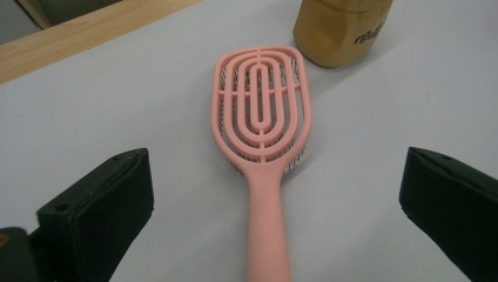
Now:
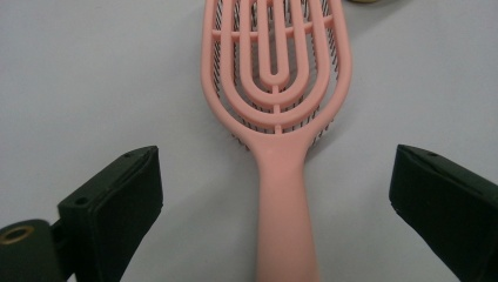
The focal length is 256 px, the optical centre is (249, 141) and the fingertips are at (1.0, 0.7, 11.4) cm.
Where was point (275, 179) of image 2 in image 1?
[260, 195]
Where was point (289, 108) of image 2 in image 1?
[271, 145]
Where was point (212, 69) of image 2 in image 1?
[217, 117]
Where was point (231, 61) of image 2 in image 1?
[231, 112]
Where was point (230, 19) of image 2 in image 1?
[231, 83]
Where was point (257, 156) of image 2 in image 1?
[248, 179]
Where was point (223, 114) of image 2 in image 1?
[225, 148]
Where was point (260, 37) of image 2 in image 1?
[251, 96]
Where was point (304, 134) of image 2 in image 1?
[281, 162]
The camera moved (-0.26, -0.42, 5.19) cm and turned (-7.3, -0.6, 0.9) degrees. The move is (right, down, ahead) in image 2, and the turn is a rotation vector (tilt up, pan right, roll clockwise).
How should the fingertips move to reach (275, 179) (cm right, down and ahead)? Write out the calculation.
Match in image 1: (260, 195)
Lens distortion: small
Corrected for the turn = (260, 195) rotated by (7.3, 0.6, -0.9) degrees = (263, 161)
Disparity in y = 161 − 179 = -18 px
Pixels from centre = 161 − 141 = 20 px
Depth = (focal length × move down − pixels from centre × move ahead) ÷ disparity = (256 × (-0.42) − 20 × 5.19) ÷ (-18) = (-107.52 − 103.8) ÷ (-18) = -211.32 ÷ (-18) = 11.7 cm
Right of the camera = (x − centre x) × depth ÷ focal length = (275 − 249) × 11.7 ÷ 256 = 1.2 cm
Down from the camera = (y − centre y) × depth ÷ focal length = (179 − 141) × 11.7 ÷ 256 = 1.7 cm
Offset = (right, down, depth) − fingertips = (1.2, 1.7, 11.7) − (1.0, 0.7, 11.4) = (0.2, 1.0, 0.3) cm
Between the fingers? maybe
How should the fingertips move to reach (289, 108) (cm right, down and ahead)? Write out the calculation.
Match in image 1: (271, 145)
Lens distortion: small
Corrected for the turn = (271, 145) rotated by (7.3, 0.6, -0.9) degrees = (274, 112)
Disparity in x = 274 − 289 = -15 px
Pixels from centre = 274 − 249 = 25 px
Depth = (focal length × move right − pixels from centre × move ahead) ÷ disparity = (256 × (-0.26) − 25 × 5.19) ÷ (-15) = (-66.56 − 129.75) ÷ (-15) = -196.31 ÷ (-15) = 13.1 cm
Right of the camera = (x − centre x) × depth ÷ focal length = (289 − 249) × 13.1 ÷ 256 = 2.0 cm
Down from the camera = (y − centre y) × depth ÷ focal length = (108 − 141) × 13.1 ÷ 256 = -1.7 cm
Offset = (right, down, depth) − fingertips = (2.0, -1.7, 13.1) − (1.0, 0.7, 11.4) = (1.0, -2.4, 1.7) cm
Between the fingers? no
